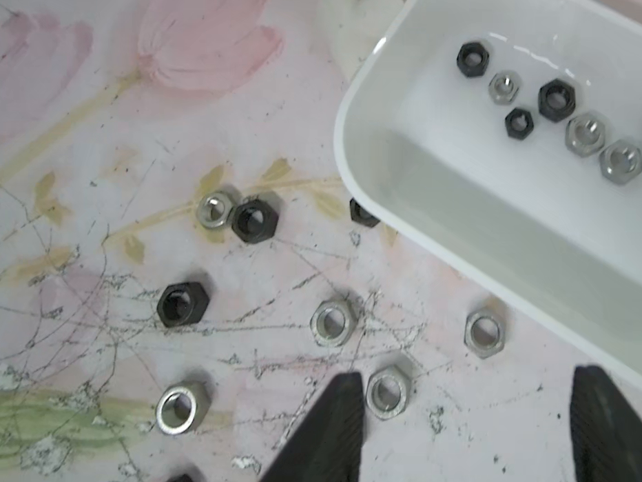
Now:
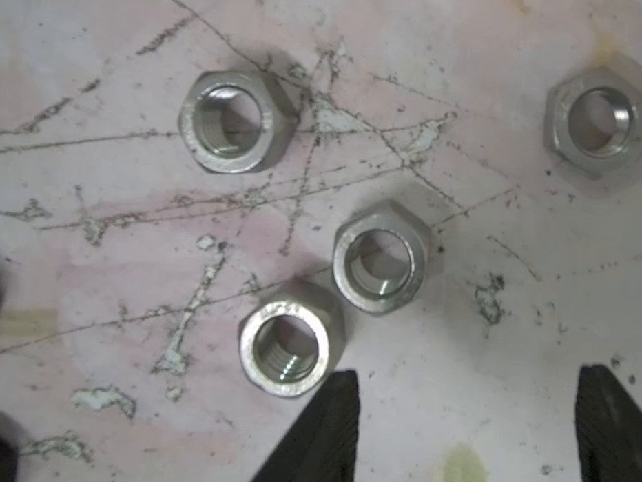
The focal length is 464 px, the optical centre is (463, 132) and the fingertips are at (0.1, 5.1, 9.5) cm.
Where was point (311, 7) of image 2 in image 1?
[368, 272]
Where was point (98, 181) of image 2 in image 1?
[265, 347]
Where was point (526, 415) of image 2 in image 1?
out of view
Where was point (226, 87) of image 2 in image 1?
[330, 307]
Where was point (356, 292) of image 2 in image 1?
[375, 408]
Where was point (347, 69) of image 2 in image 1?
[380, 300]
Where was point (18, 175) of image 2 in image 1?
[231, 342]
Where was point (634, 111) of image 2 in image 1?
[501, 328]
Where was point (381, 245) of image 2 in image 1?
[387, 387]
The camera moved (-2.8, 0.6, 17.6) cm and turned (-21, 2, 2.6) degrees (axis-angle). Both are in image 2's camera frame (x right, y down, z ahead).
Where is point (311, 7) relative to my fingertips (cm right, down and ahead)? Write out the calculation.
Match in image 1: (368, 272)
Lens distortion: small, but non-square pixels can throw off triangulation
Depth by eye ≈ 12.4 cm
Right of the camera ≈ -4.1 cm
Down from the camera ≈ -3.1 cm
From the fingertips = (right, down, depth) - fingertips = (-4.1, -3.1, 12.4) - (0.1, 5.1, 9.5) = (-4.2, -8.2, 2.9) cm
Between the fingers? no
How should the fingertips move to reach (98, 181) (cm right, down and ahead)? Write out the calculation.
Match in image 1: (265, 347)
Lens distortion: small
Without the rotation = (265, 347) rotated by (21, -2, -2.6) degrees = (271, 173)
Parallax in x = 271 - 98 = 173 px
Pixels from centre = 271 - 463 = -192 px
Depth = (focal length * move right - pixels from centre * move ahead) / parallax = (464 * (-2.8) - (-192) * 17.6) / 173 = (-1299.2 - (-3379.2)) / 173 = 2080 / 173 = 12.0 cm
Right of the camera = (x - centre x) * depth / focal length = (98 - 463) * 12.0 / 464 = -9.4 cm
Down from the camera = (y - centre y) * depth / focal length = (181 - 132) * 12.0 / 464 = 1.3 cm
From the fingertips = (right, down, depth) - fingertips = (-9.4, 1.3, 12.0) - (0.1, 5.1, 9.5) = (-9.5, -3.8, 2.5) cm
Between the fingers? no
